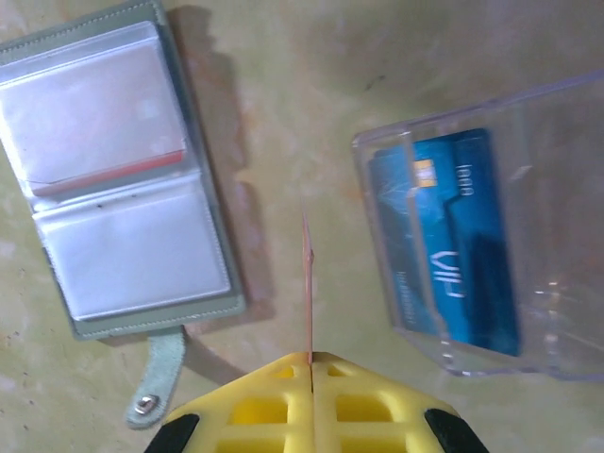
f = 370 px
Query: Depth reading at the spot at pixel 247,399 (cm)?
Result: 7.1cm.
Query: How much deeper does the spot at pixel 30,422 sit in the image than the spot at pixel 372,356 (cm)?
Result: 3.3cm.
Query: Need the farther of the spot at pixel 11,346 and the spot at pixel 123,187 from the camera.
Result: The spot at pixel 11,346.
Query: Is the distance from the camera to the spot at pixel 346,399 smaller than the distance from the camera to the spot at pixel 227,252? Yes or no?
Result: Yes.
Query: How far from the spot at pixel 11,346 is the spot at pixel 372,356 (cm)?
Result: 21.7cm.
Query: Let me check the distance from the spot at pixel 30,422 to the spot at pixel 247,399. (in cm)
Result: 24.8cm.
